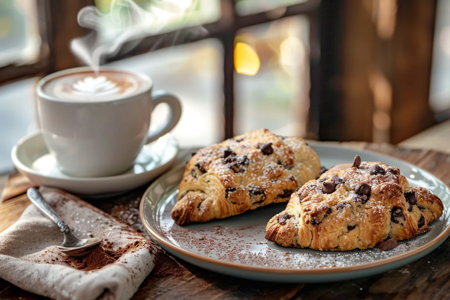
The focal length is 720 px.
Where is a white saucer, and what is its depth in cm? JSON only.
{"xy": [129, 180], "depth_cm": 63.8}
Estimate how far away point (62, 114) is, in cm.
63.0
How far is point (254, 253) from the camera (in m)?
0.530
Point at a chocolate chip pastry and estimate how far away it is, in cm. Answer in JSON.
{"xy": [354, 209], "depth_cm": 53.0}
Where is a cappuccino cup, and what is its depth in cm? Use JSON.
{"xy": [100, 118], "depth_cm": 63.1}
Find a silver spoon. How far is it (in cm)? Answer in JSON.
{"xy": [69, 238], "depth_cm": 56.7}
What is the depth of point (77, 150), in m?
0.641
